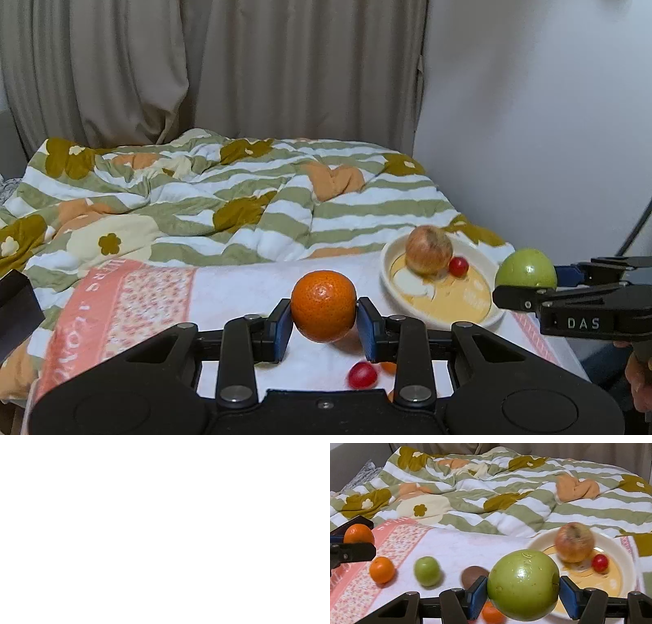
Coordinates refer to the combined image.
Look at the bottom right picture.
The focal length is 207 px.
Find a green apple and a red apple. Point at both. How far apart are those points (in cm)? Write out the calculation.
Green apple: pixel (523, 585), depth: about 11.5 cm
Red apple: pixel (574, 542), depth: about 32.9 cm
Offset in the image plane: about 8.6 cm
Depth offset = 32.9 - 11.5 = 21.4 cm
Distance = sqrt(offset in the image plane^2 + depth offset^2) = sqrt(8.6^2 + 21.4^2) = 23.1 cm
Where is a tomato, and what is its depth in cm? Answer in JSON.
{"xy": [600, 563], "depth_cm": 33.4}
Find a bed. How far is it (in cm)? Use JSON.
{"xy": [470, 519], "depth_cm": 81.4}
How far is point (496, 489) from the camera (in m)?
1.002
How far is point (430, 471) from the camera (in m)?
1.074
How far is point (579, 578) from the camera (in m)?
0.338
